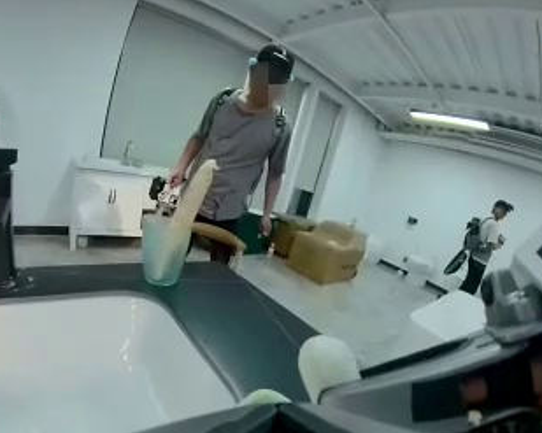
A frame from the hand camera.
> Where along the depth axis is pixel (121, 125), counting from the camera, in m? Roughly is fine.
Roughly 2.4 m from the viewpoint.
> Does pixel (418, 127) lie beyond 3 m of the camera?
yes
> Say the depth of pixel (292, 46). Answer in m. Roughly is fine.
Around 3.1 m.
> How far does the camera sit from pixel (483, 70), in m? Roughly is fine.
Estimated at 2.3 m.
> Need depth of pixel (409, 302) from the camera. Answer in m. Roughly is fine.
2.9 m.
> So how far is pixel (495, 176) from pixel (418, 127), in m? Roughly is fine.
About 1.6 m.
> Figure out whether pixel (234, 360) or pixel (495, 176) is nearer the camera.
Pixel (234, 360) is closest.
